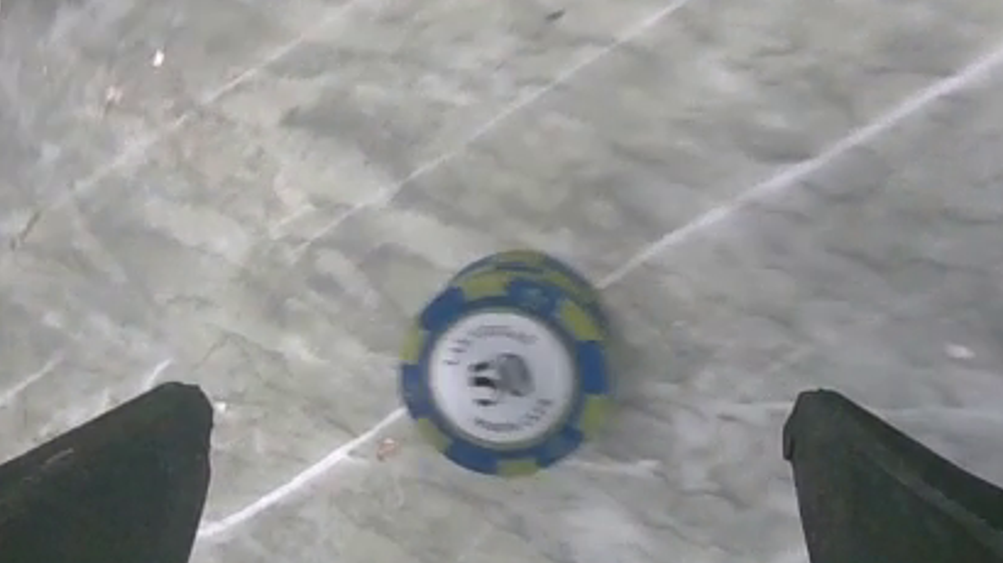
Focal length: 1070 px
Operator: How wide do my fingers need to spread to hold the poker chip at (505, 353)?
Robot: about 4.3cm
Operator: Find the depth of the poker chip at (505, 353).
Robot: about 20.1cm
